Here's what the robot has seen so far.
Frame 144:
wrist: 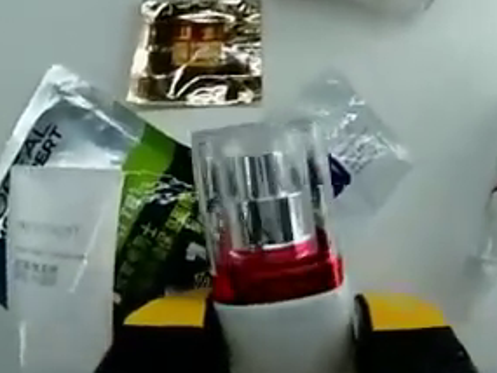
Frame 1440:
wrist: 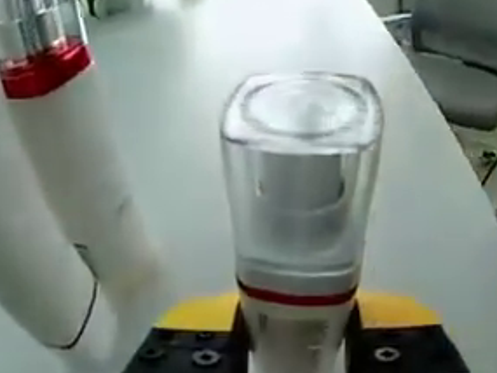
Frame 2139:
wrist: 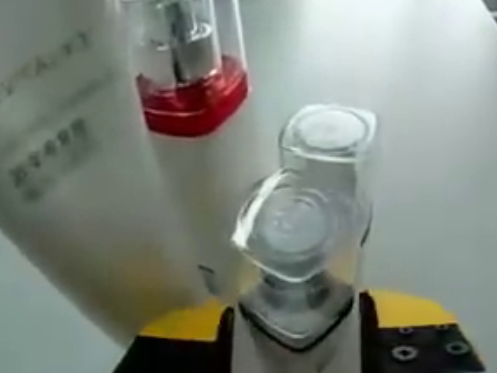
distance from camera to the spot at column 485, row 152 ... 26.1 centimeters
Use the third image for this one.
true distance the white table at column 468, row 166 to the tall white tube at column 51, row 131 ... 28.0 centimeters
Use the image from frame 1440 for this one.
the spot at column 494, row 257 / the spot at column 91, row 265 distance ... 22.0 centimeters
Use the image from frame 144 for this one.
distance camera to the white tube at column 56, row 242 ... 14.0 centimeters
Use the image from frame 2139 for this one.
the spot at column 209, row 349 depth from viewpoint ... 8.5 centimeters
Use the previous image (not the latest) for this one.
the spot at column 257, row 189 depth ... 6.3 centimeters
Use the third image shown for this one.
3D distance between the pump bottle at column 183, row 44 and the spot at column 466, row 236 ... 20.6 centimeters
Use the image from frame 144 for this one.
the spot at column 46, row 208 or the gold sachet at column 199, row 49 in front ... the spot at column 46, row 208
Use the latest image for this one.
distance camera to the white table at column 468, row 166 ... 25.2 centimeters
